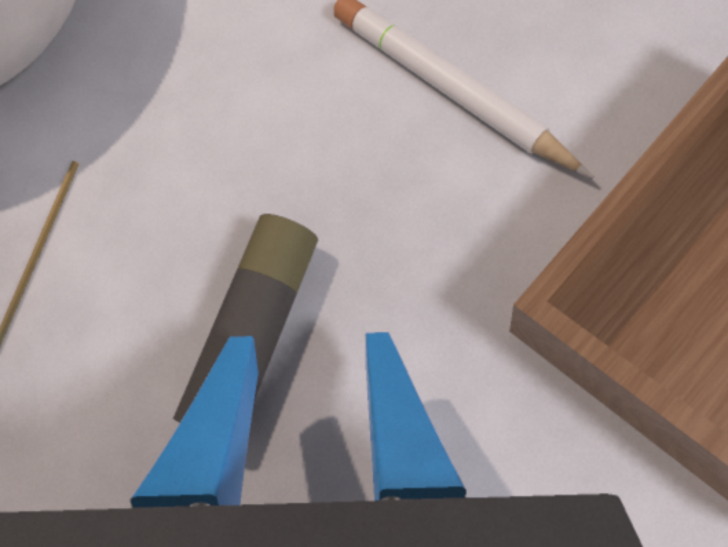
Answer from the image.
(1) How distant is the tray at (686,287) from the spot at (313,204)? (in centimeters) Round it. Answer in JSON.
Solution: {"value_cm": 12}
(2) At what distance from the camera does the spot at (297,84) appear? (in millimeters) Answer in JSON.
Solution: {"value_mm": 240}
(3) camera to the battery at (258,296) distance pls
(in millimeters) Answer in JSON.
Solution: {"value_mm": 192}
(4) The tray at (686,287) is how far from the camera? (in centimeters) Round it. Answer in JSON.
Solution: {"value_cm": 19}
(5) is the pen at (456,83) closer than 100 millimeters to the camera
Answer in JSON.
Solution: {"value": false}
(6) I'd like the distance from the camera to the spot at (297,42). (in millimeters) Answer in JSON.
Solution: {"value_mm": 247}
